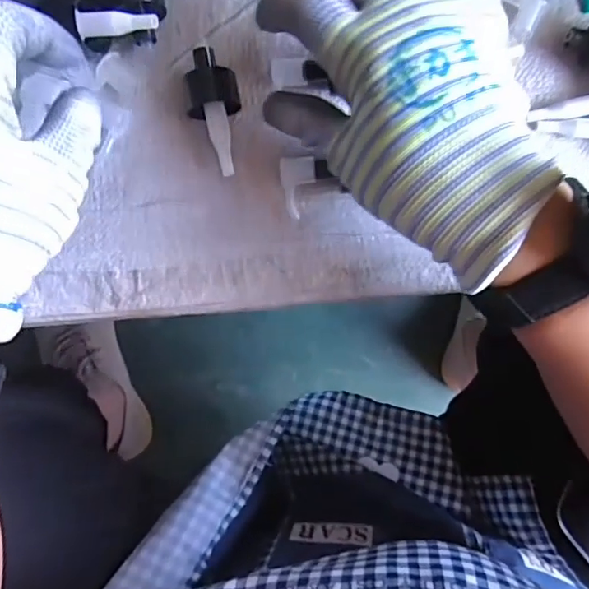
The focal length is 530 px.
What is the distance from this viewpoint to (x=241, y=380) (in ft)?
2.411

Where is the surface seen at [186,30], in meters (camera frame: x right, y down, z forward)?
(-0.063, -0.155, 0.313)

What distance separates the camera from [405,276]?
12.95 inches

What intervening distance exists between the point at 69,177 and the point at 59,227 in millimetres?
23

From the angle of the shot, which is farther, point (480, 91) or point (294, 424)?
point (294, 424)

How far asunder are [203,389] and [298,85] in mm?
508

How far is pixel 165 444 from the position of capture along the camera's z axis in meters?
0.716

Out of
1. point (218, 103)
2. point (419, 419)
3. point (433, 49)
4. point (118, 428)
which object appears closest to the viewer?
point (433, 49)

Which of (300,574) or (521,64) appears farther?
(521,64)

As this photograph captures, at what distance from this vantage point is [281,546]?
1.184 ft

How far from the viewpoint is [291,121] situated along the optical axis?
267mm

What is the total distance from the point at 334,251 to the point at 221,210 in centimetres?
7.3

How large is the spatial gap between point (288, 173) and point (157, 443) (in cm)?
51.7

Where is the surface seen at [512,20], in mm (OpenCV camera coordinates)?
(136, -171, 321)

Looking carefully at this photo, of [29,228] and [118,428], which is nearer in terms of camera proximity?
[29,228]

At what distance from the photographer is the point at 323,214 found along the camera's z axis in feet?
1.075

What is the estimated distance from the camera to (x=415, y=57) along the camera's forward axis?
0.209 m

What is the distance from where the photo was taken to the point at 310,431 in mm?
416

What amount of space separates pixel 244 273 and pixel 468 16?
183 millimetres

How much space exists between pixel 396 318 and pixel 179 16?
0.508 m

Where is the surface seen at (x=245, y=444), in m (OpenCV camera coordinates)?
(-0.035, 0.109, 0.389)

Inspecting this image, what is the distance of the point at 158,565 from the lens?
1.108 ft

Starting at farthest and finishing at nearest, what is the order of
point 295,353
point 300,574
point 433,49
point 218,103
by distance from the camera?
1. point 295,353
2. point 218,103
3. point 300,574
4. point 433,49
